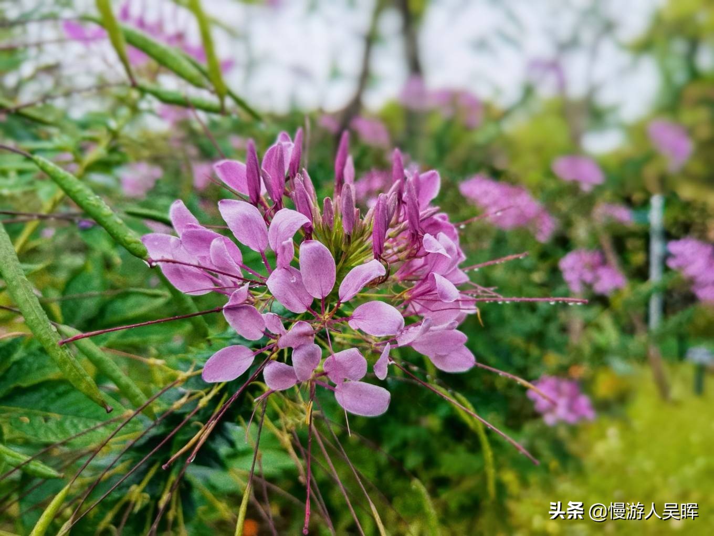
> Quick check: width of the pink petal @ x=174, y=270 (cm)? Digits only.
1.0
> What would you say the width of the purple flower bud @ x=253, y=174 is (cm)? Digits only.
0.5
> How wide do my fingers need to spread to hold the green seed pod @ x=93, y=206 (cm)? Digits only.
0.7
> I need the actual distance from the pink spider flower @ x=325, y=275 to the pink petal @ x=174, y=270, not the on-screen one. I need it in cm. Digits only.
5.1
